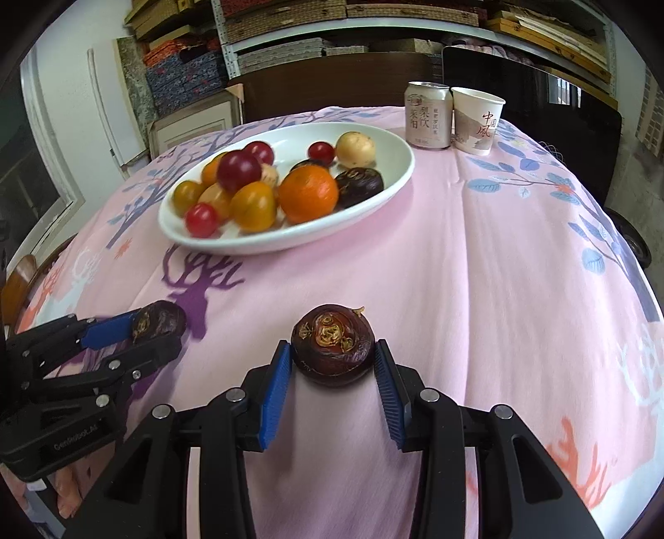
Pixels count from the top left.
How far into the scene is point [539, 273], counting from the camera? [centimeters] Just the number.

13.5

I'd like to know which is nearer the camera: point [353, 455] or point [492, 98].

point [353, 455]

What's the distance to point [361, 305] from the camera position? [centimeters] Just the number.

14.9

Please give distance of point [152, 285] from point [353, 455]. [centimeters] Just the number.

20.6

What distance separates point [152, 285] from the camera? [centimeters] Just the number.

18.5

